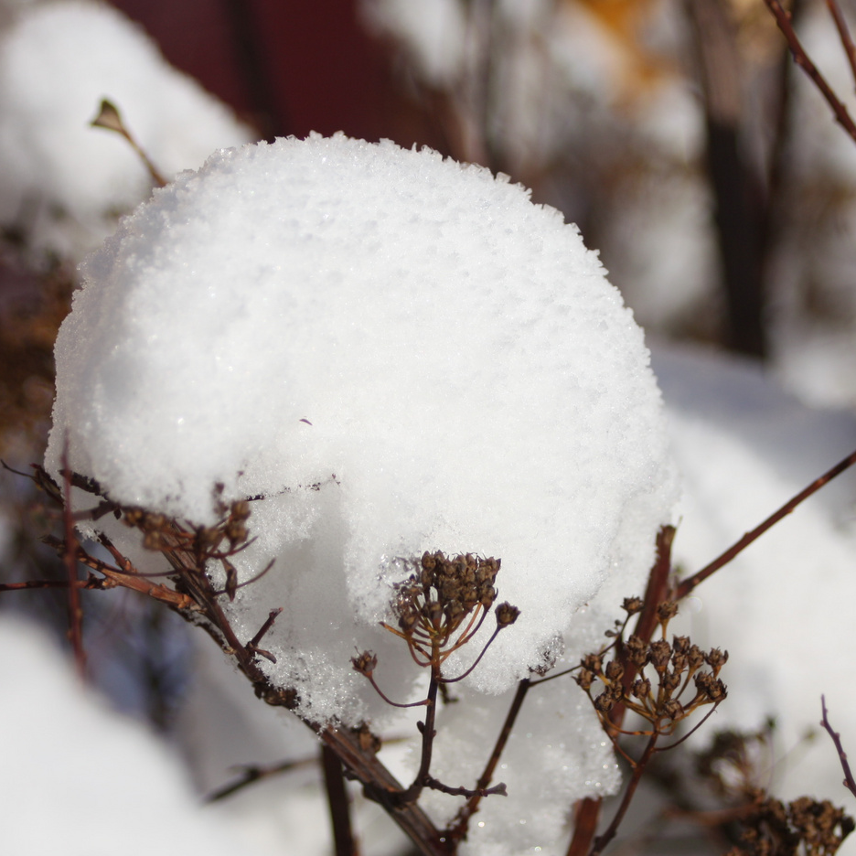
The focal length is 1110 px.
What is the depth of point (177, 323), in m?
0.165
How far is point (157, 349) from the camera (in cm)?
16.4
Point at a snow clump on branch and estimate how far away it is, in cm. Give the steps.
Pixel: (370, 402)
Edges: (95, 256), (651, 550)
Apparent size = sqrt((651 - 95)^2 + (550 - 256)^2) = 629 px
Physical size: about 9.9 cm
Depth = focal length * physical size / apparent size = 1110 * 9.9 / 629 = 17.5 cm
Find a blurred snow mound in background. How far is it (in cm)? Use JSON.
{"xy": [59, 138], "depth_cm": 36.3}
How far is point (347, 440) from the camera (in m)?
0.172
